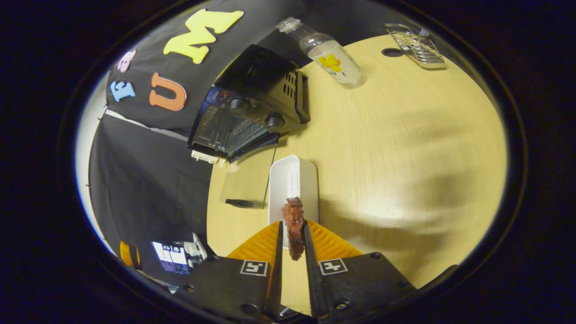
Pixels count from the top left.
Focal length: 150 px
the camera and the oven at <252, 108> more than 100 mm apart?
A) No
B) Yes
B
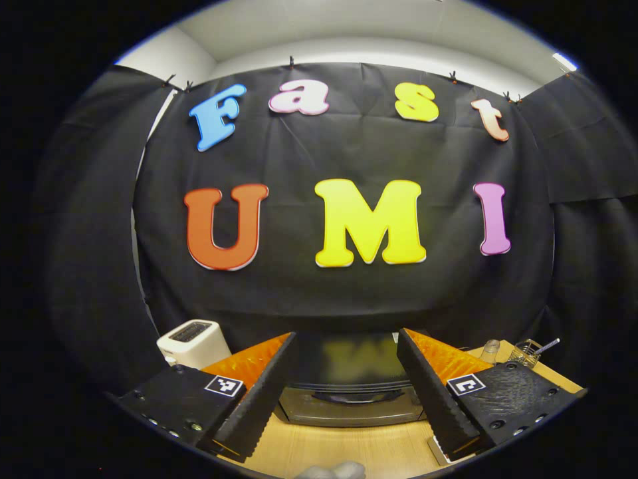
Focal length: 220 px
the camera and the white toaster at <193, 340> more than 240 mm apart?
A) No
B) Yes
B
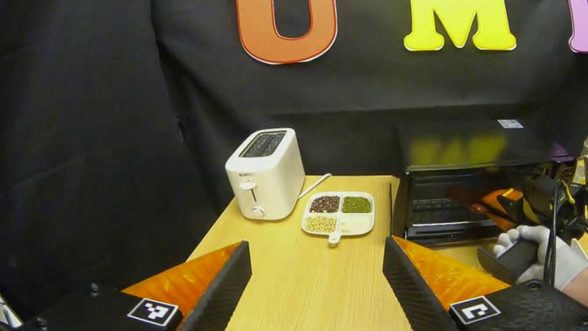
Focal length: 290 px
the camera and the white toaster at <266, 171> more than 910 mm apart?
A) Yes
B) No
B
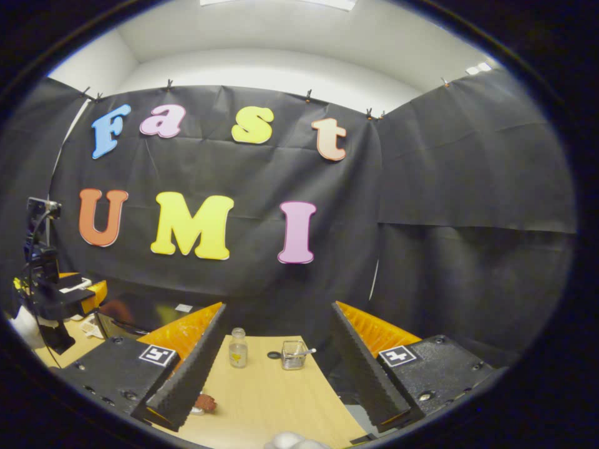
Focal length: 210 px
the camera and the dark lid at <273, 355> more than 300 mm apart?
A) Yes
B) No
A
